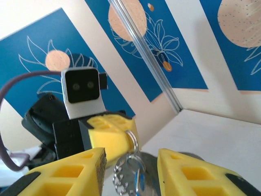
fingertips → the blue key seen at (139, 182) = 1.7 in.
